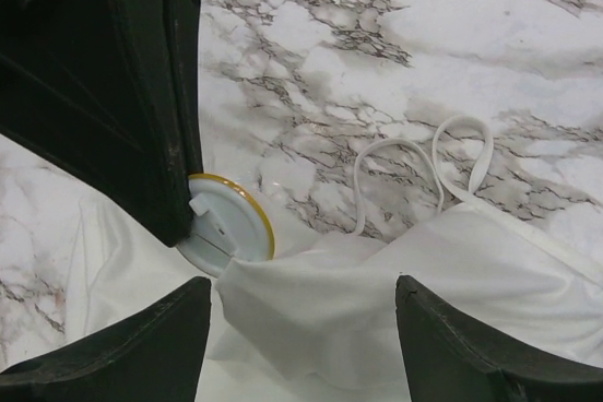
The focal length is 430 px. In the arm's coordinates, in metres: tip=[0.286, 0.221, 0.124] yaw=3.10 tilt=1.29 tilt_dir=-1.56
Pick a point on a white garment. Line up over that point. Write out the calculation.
White garment: pixel (317, 307)
Going straight down, the gripper lands at: (304, 291)
Offset right in the image ~ 0.002 m
Offset up in the image ~ -0.004 m
Image right, in the arm's axes = (cos(yaw), sin(yaw)) = (cos(3.10), sin(3.10)) = (-0.999, 0.042)
Image up, in the arm's axes = (-sin(yaw), cos(yaw)) = (-0.042, -0.999)
Move = offset right * image right + offset up * image up = 0.002 * (-0.999, 0.042) + (-0.004) * (-0.042, -0.999) = (-0.002, 0.004) m
Target = tip + move = (0.286, 0.221) + (-0.002, 0.004) = (0.284, 0.225) m
Length of the move = sqrt((-0.002)**2 + 0.004**2) = 0.004 m
Lined up before the move (within 0.02 m)? 0.004 < 0.02, so yes
